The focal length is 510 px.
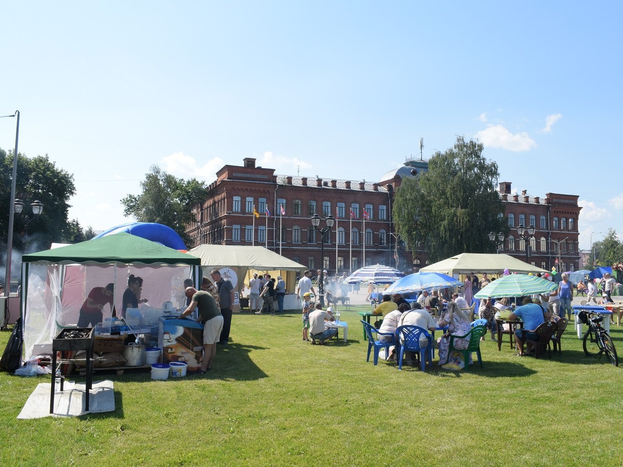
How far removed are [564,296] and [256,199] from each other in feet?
150

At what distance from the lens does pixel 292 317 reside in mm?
20429

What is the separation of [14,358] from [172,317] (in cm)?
278

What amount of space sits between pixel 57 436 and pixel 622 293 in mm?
44683

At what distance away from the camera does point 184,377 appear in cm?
888

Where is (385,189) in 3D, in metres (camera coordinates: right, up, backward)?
(9.82, 5.84, -67.13)

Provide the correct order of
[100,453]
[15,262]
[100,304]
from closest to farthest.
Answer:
[100,453] < [100,304] < [15,262]

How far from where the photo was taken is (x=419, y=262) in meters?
64.5

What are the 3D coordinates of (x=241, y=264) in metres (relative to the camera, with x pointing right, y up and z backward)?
(-3.39, -1.48, -24.51)

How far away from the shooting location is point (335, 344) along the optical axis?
43.6ft

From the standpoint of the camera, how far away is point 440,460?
511cm

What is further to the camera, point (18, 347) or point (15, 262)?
point (15, 262)

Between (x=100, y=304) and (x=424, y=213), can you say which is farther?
(x=424, y=213)

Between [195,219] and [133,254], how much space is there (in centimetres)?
6423

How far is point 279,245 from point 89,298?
163ft

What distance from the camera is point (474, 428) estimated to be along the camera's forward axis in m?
6.10

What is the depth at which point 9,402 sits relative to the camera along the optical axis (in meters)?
6.92

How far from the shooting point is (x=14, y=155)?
19.4m

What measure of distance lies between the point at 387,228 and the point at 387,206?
2862 millimetres

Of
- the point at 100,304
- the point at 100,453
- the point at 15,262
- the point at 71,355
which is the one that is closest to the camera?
the point at 100,453

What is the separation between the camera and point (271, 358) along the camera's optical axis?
1085cm

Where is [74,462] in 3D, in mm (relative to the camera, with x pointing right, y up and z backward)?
(-2312, -2233, -4909)

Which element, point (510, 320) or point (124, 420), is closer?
point (124, 420)
